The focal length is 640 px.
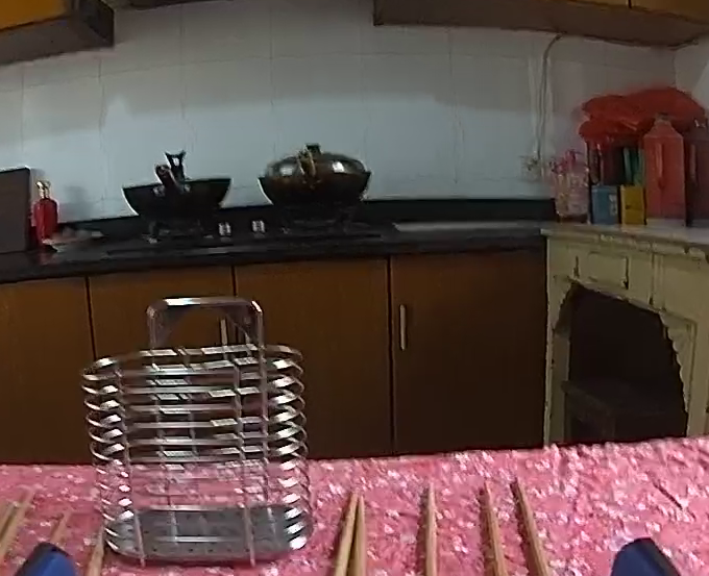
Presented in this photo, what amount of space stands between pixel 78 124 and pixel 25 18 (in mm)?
481

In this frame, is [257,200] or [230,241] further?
[257,200]

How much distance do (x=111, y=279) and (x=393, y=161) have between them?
3.354ft

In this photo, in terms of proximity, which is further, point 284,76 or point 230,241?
point 284,76

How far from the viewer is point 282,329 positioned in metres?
1.576

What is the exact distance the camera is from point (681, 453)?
541mm

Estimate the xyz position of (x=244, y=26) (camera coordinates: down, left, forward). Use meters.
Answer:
(-0.898, 0.366, 2.034)

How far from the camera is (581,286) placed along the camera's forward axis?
139.7 centimetres

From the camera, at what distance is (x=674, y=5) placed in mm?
1750

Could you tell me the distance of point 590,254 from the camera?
4.143ft

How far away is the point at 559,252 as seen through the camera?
57.46 inches

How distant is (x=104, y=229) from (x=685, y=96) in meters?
2.061

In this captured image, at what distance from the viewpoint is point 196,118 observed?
205.5 centimetres

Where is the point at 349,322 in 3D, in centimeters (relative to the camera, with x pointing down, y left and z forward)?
(8.5, 1.2, 158.5)

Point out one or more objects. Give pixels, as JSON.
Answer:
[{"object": "wire utensil holder", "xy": [199, 462]}]

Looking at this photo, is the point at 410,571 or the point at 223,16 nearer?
the point at 410,571

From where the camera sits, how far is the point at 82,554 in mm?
390

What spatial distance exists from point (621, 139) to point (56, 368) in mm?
1857
